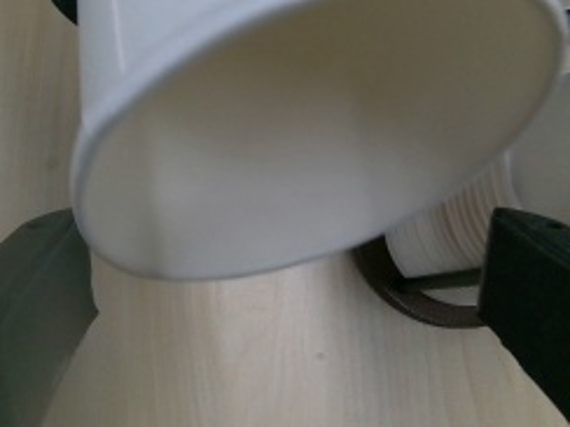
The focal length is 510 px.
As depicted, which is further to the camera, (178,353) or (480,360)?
(480,360)

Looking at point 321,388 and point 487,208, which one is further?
point 321,388

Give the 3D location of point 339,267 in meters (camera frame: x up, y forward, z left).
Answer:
(-0.027, 0.260, -0.027)

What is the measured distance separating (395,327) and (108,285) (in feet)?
0.465

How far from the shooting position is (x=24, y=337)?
0.067 meters

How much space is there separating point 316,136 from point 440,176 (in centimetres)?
2.7

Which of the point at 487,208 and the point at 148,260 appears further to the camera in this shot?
the point at 487,208

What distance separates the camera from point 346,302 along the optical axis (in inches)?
10.09

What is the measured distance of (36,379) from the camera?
0.070m

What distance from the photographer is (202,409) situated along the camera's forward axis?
231 millimetres

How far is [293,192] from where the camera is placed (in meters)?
0.113

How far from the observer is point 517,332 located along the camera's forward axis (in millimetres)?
92

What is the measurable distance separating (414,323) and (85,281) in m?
0.204

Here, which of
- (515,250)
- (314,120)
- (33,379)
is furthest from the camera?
(314,120)

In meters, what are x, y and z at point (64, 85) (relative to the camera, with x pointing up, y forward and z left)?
(0.067, 0.252, 0.114)

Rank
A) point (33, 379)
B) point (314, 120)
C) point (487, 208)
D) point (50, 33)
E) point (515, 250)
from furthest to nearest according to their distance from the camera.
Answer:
point (50, 33) → point (487, 208) → point (314, 120) → point (515, 250) → point (33, 379)

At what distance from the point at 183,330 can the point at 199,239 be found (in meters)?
0.145

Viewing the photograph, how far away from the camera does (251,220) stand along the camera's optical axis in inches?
4.36

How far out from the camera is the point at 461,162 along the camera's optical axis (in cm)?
10.5

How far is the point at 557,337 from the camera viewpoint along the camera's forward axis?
0.082 m

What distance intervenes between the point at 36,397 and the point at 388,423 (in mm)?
209

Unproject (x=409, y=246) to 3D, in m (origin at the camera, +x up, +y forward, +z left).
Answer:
(-0.014, 0.231, -0.055)
